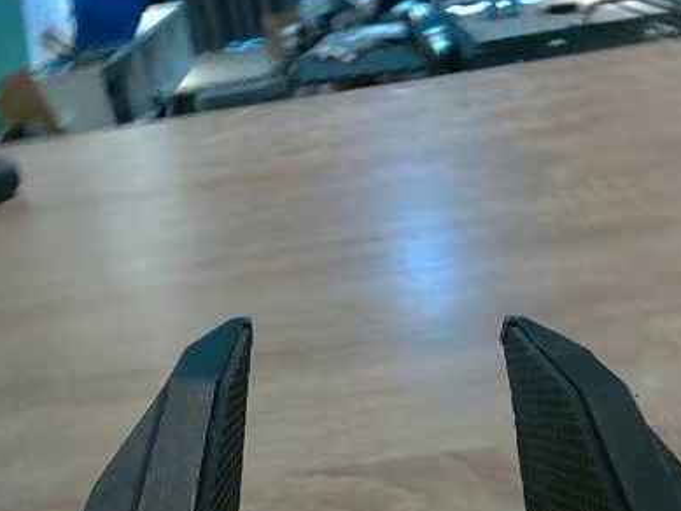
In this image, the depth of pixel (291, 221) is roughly 0.485 m.
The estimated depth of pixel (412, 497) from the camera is 0.249 m.
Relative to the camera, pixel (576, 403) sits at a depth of 0.085 m.
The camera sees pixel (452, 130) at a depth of 0.611 m.
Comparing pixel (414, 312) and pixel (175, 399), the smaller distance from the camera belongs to pixel (175, 399).
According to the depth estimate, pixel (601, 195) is 0.450 m from the camera.
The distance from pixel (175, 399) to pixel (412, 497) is 0.184 m.
